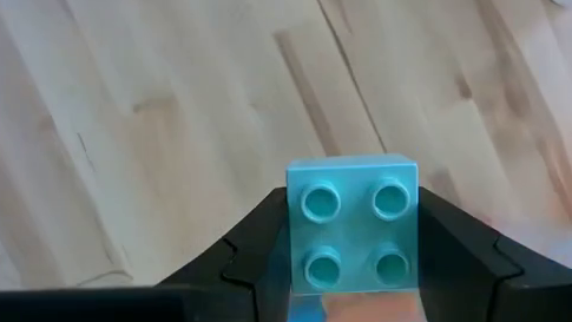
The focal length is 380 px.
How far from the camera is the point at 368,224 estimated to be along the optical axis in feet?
0.30

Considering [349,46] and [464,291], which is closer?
[464,291]

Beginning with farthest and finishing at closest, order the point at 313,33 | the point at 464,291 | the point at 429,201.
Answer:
the point at 313,33
the point at 429,201
the point at 464,291

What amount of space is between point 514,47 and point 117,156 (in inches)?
13.08

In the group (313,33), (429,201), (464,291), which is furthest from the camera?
(313,33)

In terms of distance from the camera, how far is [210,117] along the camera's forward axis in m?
0.30

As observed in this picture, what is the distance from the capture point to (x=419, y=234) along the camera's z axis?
89mm

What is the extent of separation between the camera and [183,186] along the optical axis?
307mm

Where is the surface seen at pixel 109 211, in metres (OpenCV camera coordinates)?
(-0.135, 0.038, 0.308)

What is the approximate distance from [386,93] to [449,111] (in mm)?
56

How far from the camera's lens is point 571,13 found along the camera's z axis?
0.985 ft

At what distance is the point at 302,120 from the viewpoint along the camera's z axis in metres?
0.30

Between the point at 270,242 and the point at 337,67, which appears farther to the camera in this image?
the point at 337,67

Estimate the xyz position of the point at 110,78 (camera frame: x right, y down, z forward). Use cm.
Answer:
(-13.3, -6.3, 30.1)

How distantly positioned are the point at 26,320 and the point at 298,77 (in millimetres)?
278

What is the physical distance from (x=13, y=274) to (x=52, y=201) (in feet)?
0.20

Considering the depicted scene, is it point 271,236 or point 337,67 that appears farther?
point 337,67

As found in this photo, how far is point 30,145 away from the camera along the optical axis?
11.98 inches

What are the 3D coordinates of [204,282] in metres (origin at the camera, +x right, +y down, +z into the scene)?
(-0.012, 0.019, 0.061)

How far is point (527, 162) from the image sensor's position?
308 mm

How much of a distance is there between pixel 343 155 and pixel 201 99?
0.392 feet

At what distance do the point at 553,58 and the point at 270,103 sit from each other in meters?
0.24

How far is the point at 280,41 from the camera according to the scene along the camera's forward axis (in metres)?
0.30
